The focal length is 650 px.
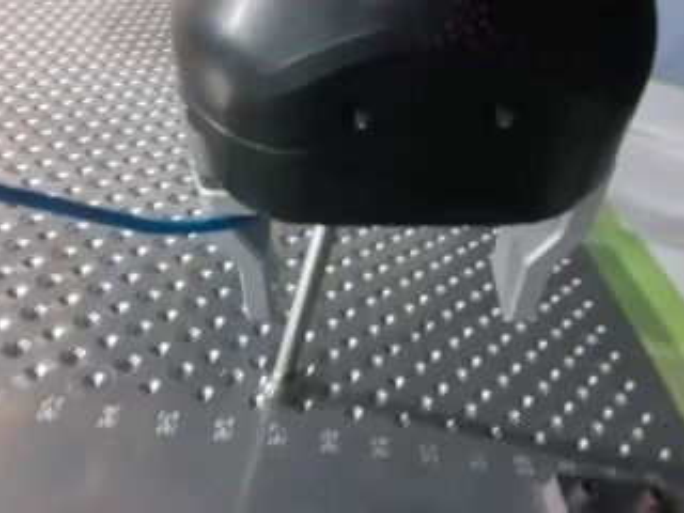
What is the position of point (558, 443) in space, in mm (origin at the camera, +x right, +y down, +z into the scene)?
(91, 79, 272)

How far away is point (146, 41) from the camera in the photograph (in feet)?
1.656

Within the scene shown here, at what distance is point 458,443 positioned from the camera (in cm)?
25.8

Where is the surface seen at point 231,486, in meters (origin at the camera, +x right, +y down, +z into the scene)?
(-0.037, 0.078, 0.217)

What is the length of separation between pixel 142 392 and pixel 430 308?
5.79 inches

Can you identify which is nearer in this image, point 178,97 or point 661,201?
point 178,97

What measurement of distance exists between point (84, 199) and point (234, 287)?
92 mm

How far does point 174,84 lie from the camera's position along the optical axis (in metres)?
0.459

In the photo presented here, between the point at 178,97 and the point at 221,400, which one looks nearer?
the point at 221,400

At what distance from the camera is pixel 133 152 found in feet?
1.218

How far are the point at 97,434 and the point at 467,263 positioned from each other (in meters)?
0.219

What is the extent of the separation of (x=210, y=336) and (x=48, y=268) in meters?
0.077

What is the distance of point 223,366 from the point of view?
0.259m

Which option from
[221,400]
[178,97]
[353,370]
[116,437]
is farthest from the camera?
[178,97]

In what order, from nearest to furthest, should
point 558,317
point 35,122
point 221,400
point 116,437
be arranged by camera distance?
point 116,437 → point 221,400 → point 558,317 → point 35,122

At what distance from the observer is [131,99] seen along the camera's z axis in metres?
0.422

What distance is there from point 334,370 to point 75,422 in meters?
0.102

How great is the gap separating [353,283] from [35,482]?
0.555ft

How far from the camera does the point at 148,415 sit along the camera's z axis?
231 millimetres

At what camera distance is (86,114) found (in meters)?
0.393

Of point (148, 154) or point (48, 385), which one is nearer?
point (48, 385)

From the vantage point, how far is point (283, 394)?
255 mm

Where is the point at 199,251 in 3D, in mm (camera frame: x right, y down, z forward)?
(-69, -3, 317)
